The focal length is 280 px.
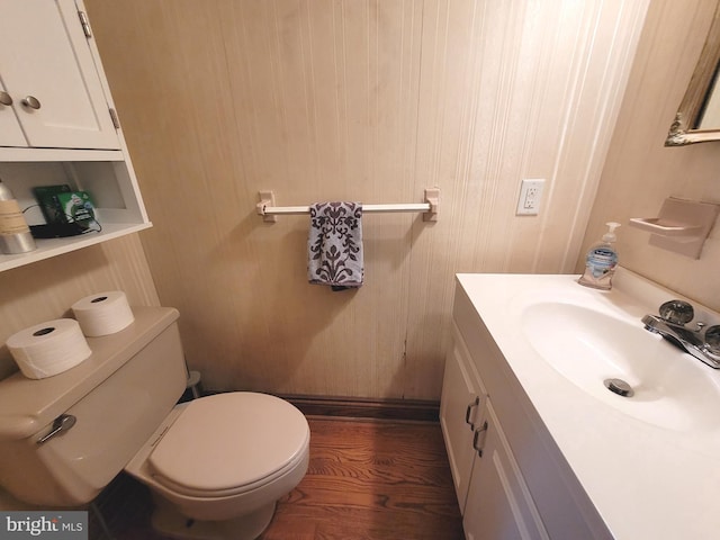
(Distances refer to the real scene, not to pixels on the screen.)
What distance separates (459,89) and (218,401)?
1369 millimetres

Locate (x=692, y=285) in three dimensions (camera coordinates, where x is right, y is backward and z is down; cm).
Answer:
(81, -69, 4)

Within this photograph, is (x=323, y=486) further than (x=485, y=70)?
Yes

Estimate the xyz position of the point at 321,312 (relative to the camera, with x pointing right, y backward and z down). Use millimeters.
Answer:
(-173, -1256, 188)

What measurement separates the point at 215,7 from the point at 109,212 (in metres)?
0.76

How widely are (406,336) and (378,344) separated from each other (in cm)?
13

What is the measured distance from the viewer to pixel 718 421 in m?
0.48

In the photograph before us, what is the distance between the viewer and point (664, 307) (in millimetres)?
679

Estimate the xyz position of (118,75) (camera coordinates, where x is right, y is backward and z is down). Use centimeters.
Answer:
(-85, -99, -68)

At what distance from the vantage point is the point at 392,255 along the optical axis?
114cm

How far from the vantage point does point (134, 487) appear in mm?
1149

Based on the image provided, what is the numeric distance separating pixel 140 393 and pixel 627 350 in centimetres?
139

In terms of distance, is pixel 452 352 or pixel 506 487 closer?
pixel 506 487

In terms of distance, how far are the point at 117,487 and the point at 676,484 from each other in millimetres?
1656

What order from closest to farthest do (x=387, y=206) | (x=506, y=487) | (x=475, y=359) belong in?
(x=506, y=487), (x=475, y=359), (x=387, y=206)

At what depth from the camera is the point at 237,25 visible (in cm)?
92

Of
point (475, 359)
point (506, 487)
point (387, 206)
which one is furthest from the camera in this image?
point (387, 206)

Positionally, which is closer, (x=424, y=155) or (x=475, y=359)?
(x=475, y=359)

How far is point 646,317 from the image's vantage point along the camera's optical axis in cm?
69

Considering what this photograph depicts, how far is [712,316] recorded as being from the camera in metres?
0.63

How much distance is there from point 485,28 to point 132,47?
1163 millimetres

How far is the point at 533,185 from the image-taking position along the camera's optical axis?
1005 millimetres

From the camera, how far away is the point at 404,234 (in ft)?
3.62
